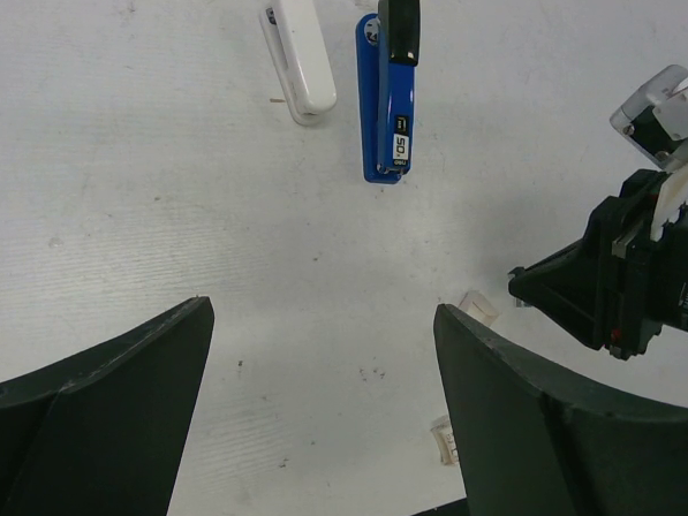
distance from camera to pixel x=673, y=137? Roughly 20.8 cm from the viewpoint.
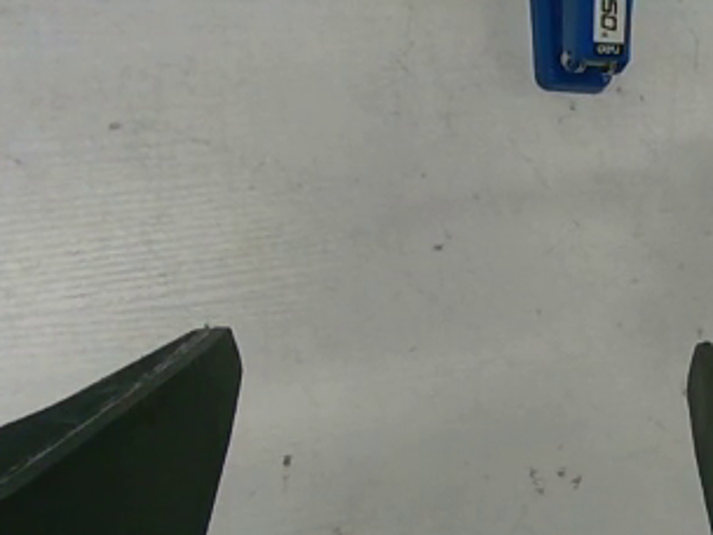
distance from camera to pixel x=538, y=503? Roughly 35.6 cm from the viewpoint.
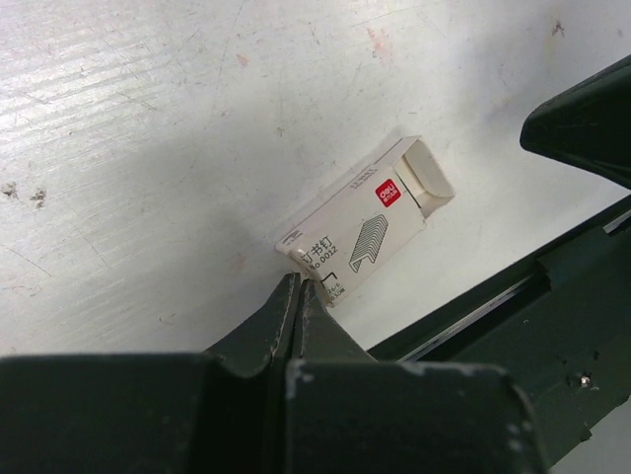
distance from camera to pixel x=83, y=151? Roughly 12.1 cm from the viewpoint.
